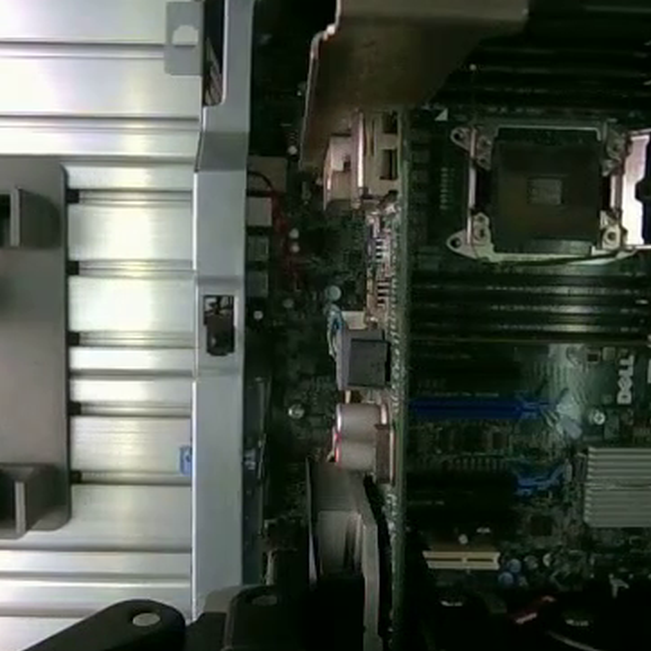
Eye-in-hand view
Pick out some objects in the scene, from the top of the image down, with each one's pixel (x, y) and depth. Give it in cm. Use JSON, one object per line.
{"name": "blue plastic part", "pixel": [450, 409], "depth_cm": 37.9}
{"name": "blue plastic part", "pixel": [527, 486], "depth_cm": 38.4}

